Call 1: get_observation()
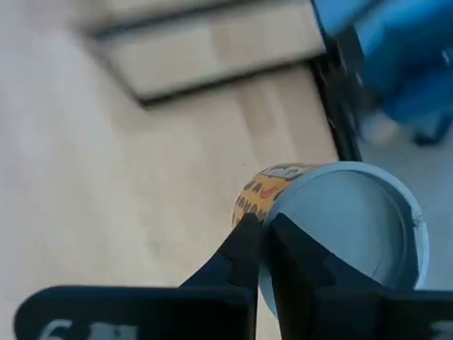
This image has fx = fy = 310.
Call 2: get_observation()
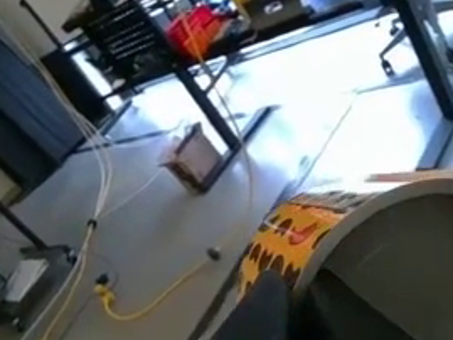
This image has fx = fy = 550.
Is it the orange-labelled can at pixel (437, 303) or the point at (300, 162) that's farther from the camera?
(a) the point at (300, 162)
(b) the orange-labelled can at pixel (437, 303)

a

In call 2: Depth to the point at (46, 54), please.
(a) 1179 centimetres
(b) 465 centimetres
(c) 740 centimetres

b

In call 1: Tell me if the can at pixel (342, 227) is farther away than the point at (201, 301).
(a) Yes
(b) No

a

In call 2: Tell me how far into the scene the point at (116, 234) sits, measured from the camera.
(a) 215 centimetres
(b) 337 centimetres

b

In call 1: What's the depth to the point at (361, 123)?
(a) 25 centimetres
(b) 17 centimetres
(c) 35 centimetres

c

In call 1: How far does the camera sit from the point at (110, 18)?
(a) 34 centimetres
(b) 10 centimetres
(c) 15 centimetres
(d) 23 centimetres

a

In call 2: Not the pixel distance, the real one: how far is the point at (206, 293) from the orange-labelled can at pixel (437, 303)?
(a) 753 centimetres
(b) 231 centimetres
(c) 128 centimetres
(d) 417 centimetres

b

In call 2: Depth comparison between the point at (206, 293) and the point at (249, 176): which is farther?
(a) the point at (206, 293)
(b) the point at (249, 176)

b

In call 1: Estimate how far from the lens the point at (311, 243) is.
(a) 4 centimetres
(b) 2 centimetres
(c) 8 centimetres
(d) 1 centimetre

c

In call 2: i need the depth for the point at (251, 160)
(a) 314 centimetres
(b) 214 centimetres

a

